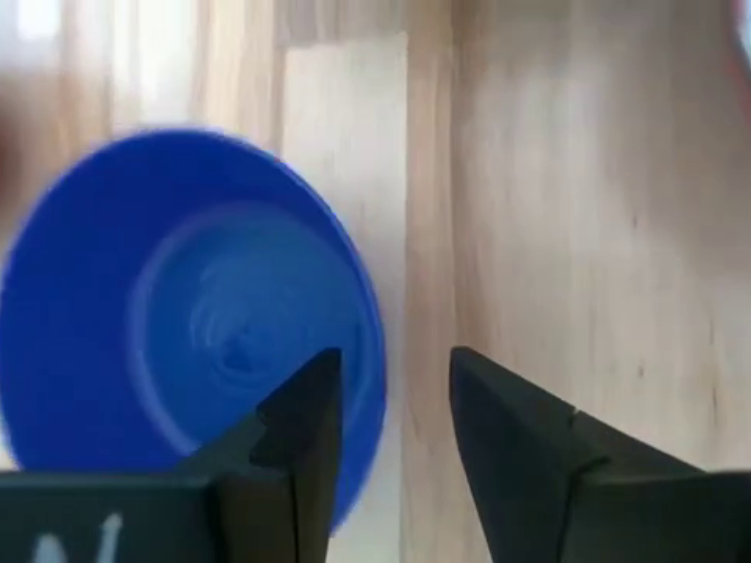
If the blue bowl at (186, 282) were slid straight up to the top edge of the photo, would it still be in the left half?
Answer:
yes
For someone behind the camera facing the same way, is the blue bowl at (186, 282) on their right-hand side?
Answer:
no
